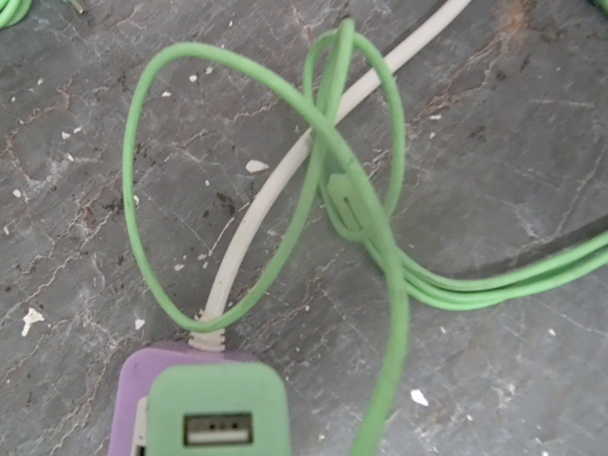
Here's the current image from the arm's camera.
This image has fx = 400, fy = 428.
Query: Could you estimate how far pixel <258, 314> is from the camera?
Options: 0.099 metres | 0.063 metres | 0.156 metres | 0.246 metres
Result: 0.156 metres
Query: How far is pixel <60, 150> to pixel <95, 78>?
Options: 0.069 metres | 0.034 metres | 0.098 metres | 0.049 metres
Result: 0.034 metres
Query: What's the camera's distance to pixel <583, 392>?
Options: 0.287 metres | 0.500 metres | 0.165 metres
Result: 0.165 metres
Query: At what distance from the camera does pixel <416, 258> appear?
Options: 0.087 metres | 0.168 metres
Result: 0.168 metres
